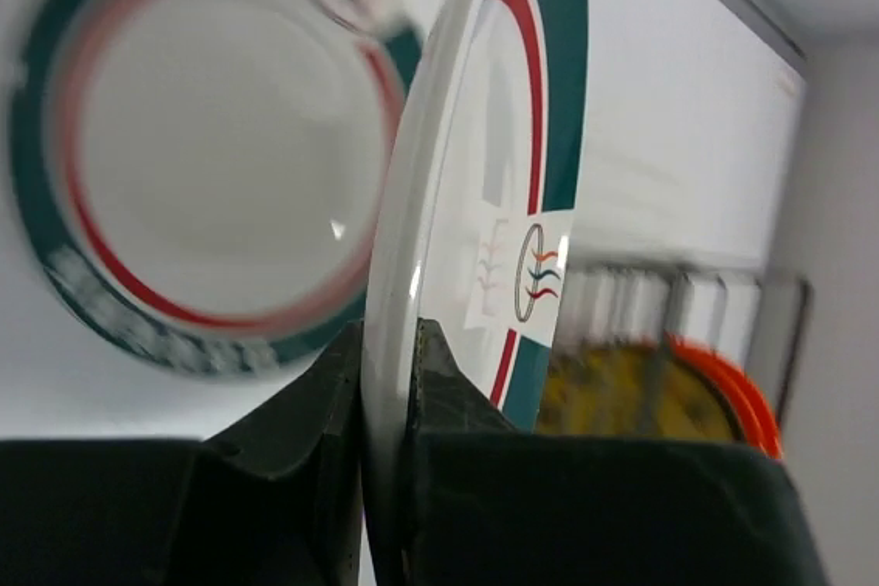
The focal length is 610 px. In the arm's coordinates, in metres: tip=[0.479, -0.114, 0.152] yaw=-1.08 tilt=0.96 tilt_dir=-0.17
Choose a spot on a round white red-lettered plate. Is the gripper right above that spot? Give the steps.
Round white red-lettered plate: pixel (501, 144)
Where the gripper would land: (168, 261)
Error right in the picture: about 0.066 m
Error up in the picture: about 0.047 m
Picture right, in the arm's axes = (cos(yaw), sin(yaw)) = (cos(-1.08), sin(-1.08)) = (0.471, -0.882)
Picture up, in the arm's axes = (-sin(yaw), cos(yaw)) = (0.882, 0.471)
Move = error right * picture right + error up * picture up = 0.066 * (0.471, -0.882) + 0.047 * (0.882, 0.471) = (0.073, -0.036) m
Goal = tip + move = (0.479, -0.114) + (0.073, -0.036) = (0.552, -0.150) m
Distance to move = sqrt(0.073^2 + (-0.036)^2) = 0.081 m
Lined up (within 0.02 m)? 0.081 >= 0.02, so no
